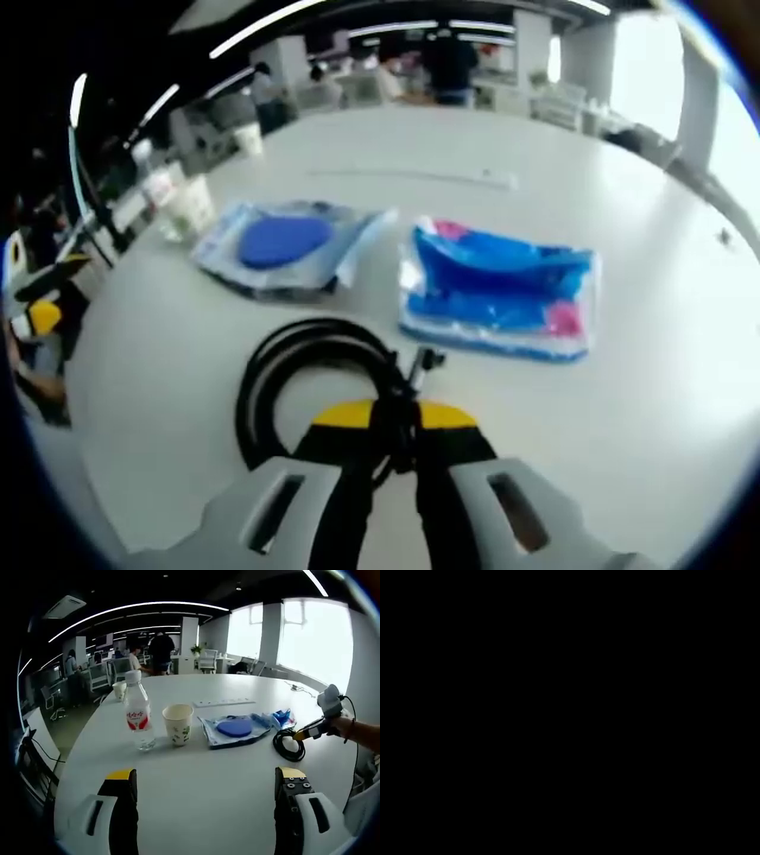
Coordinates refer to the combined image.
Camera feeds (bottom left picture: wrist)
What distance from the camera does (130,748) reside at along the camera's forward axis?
0.266m

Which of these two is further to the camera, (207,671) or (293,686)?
(207,671)

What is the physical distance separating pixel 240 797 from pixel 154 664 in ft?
7.944

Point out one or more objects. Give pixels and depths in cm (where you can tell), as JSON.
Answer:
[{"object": "blue packet", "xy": [280, 717], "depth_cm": 38.9}, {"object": "round white table", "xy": [196, 795], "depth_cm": 18.5}, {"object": "flat white power strip", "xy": [224, 702], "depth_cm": 52.6}, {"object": "blue disc", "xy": [233, 728], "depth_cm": 34.5}, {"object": "coiled black cable", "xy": [289, 745]}, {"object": "printed paper cup", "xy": [178, 723], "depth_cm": 25.2}]

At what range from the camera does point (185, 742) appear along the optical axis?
0.960 feet

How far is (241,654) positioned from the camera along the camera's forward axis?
344.6cm

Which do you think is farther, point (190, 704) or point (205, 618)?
point (205, 618)

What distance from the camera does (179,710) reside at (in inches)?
11.78

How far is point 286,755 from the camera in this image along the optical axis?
0.258 m

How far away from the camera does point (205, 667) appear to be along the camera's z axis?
3142 millimetres

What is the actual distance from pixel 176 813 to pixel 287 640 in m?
3.089

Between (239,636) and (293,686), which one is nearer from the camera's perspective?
(293,686)

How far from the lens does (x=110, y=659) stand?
2.026m

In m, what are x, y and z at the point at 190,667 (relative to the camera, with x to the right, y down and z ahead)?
(-0.281, -1.248, 3.028)

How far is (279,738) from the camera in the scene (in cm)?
31.4

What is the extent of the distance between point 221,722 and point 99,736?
1.256 ft

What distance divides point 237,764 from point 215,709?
256mm

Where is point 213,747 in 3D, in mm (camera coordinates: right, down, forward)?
(26, 75, 294)
